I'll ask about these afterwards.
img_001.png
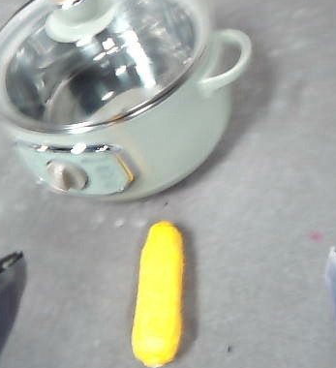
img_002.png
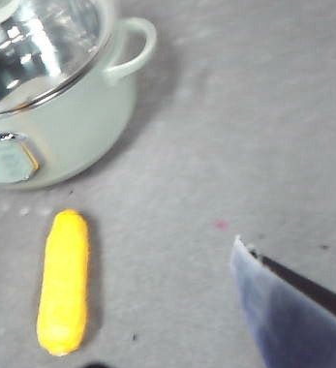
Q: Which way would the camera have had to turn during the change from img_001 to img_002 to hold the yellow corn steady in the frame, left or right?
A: Left
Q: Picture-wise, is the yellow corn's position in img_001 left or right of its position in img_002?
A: Right
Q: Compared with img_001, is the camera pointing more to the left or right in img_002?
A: Right
